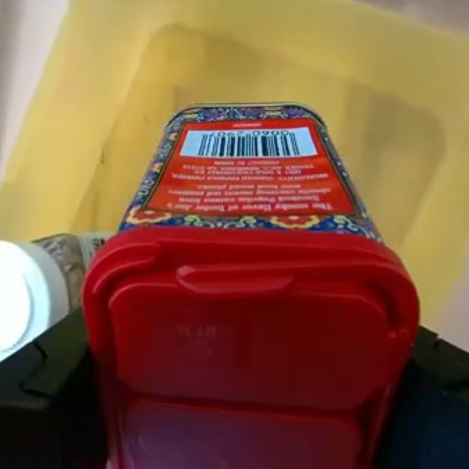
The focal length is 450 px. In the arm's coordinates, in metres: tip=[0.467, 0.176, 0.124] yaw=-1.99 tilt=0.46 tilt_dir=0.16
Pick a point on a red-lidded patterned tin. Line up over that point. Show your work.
Red-lidded patterned tin: at (247, 247)
Spot straight below the gripper: (219, 301)
Error right in the image ≈ 0.013 m
Error up in the image ≈ 0.015 m
Image right, in the arm's axes = (cos(yaw), sin(yaw)) = (cos(-1.99), sin(-1.99)) = (-0.407, -0.913)
Image up, in the arm's axes = (-sin(yaw), cos(yaw)) = (0.913, -0.407)
Move = error right * image right + error up * image up = 0.013 * (-0.407, -0.913) + 0.015 * (0.913, -0.407) = (0.008, -0.018) m
Goal = tip + move = (0.467, 0.176) + (0.008, -0.018) = (0.475, 0.158) m
Distance to move = sqrt(0.008^2 + (-0.018)^2) = 0.01970 m
Lined up already (within 0.02 m)? 0.01970 < 0.02, so yes
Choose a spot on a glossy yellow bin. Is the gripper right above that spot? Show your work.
Glossy yellow bin: at (452, 121)
Spot straight below the gripper: (219, 301)
Error right in the image ≈ 0.091 m
Error up in the image ≈ 0.071 m
Image right, in the arm's axes = (cos(yaw), sin(yaw)) = (cos(-1.99), sin(-1.99)) = (-0.407, -0.913)
Image up, in the arm's axes = (-sin(yaw), cos(yaw)) = (0.913, -0.407)
Move = error right * image right + error up * image up = 0.091 * (-0.407, -0.913) + 0.071 * (0.913, -0.407) = (0.028, -0.112) m
Goal = tip + move = (0.467, 0.176) + (0.028, -0.112) = (0.495, 0.064) m
Distance to move = sqrt(0.028^2 + (-0.112)^2) = 0.115 m
Lined up (within 0.02 m)? 0.115 >= 0.02, so no
